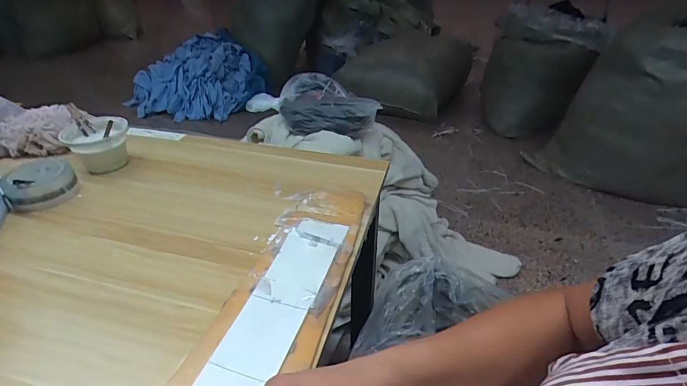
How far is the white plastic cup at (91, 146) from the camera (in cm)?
72.4
